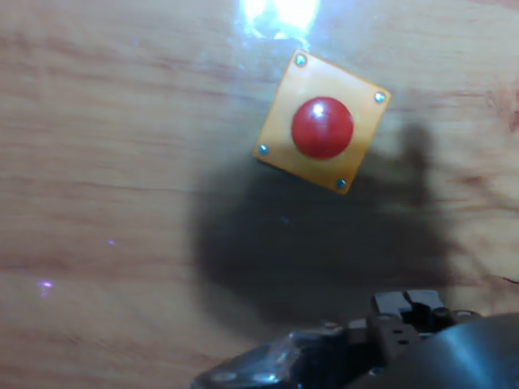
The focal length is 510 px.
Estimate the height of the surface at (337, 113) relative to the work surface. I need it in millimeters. ~86 mm
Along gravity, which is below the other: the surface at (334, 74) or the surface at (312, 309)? the surface at (312, 309)
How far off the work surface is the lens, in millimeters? ~403 mm
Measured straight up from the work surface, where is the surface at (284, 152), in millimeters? ~64 mm
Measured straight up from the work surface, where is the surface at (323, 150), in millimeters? ~82 mm
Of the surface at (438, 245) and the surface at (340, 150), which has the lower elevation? the surface at (438, 245)
